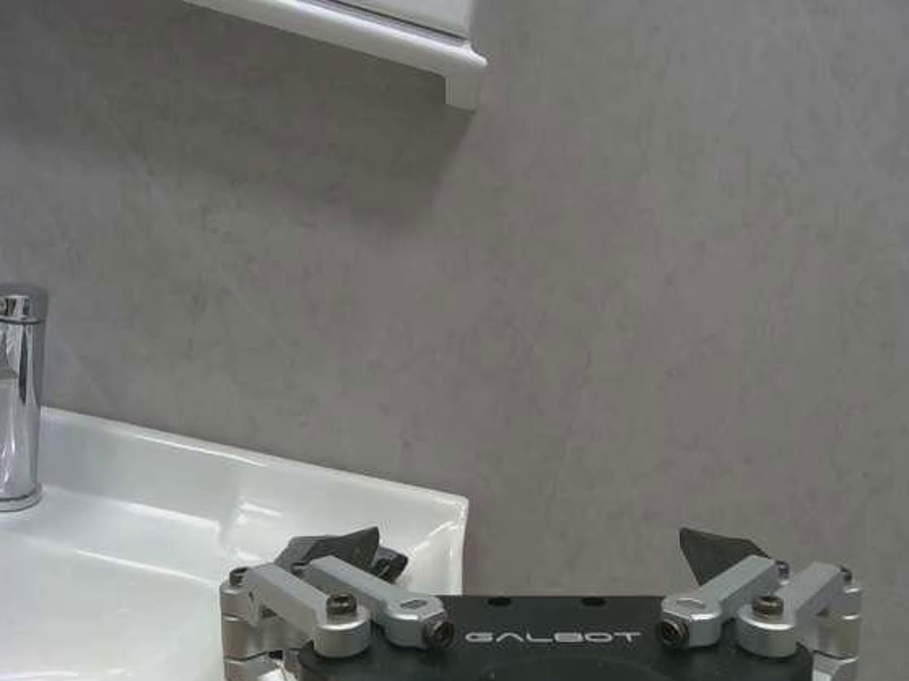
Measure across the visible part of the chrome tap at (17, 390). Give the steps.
Actual size ~ 19.2 cm
Edge pixels: (17, 285), (17, 509)
Size in pixels = 509 - 285 = 224 px
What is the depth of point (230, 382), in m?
0.610
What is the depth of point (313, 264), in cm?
59.4
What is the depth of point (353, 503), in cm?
60.8
